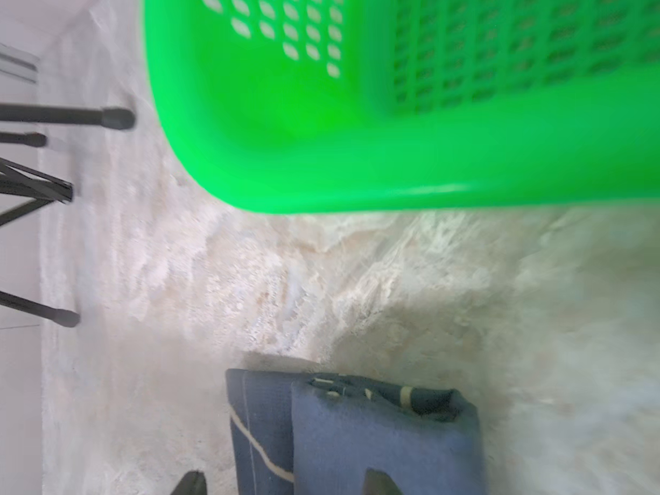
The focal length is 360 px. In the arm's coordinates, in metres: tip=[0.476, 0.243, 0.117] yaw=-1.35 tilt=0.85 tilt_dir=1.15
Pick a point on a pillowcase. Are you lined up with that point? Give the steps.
Pillowcase: pixel (387, 442)
Where the gripper would land if lowered vertically: (415, 404)
Offset right in the image: about -0.006 m
Offset up in the image: about -0.013 m
Image right, in the arm's axes = (cos(yaw), sin(yaw)) = (cos(-1.35), sin(-1.35)) = (0.219, -0.976)
Image up, in the arm's axes = (-sin(yaw), cos(yaw)) = (0.976, 0.219)
Move = offset right * image right + offset up * image up = -0.006 * (0.219, -0.976) + (-0.013) * (0.976, 0.219) = (-0.014, 0.003) m
Target = tip + move = (0.476, 0.243) + (-0.014, 0.003) = (0.462, 0.246) m
Distance to move = sqrt((-0.014)^2 + 0.003^2) = 0.014 m
Lined up (within 0.02 m)? 0.014 < 0.02, so yes
